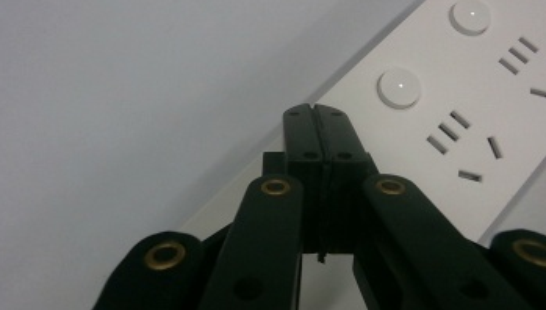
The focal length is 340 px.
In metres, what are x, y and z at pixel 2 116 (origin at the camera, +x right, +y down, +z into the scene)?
(-0.116, -0.017, 0.150)

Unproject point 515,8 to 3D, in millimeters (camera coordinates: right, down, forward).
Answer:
(93, -56, 124)

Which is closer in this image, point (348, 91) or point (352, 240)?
point (352, 240)

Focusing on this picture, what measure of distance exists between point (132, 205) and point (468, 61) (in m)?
0.139

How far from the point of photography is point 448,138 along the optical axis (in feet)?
0.364

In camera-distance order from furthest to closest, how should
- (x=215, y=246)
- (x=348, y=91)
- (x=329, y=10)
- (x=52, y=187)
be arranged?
(x=329, y=10) → (x=52, y=187) → (x=348, y=91) → (x=215, y=246)

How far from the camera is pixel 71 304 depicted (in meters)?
0.128

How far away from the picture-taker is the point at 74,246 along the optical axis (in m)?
0.134

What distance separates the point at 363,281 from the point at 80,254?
0.110 metres

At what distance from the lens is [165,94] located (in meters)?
0.151

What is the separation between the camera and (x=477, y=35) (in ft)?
0.398

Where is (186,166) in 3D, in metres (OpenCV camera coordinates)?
(-0.035, 0.005, 0.142)

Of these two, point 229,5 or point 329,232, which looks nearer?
point 329,232

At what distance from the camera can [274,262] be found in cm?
5.6

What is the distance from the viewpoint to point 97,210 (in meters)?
0.137

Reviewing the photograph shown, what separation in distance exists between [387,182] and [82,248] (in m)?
0.118

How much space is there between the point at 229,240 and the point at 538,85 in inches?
4.83

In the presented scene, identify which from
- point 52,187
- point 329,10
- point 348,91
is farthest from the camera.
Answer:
point 329,10

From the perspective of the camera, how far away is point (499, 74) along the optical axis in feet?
0.383

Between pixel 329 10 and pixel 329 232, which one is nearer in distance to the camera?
pixel 329 232

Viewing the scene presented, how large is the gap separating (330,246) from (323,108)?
0.045m

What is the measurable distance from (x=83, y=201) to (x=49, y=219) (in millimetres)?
14

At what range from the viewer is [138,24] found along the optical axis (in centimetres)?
16.2
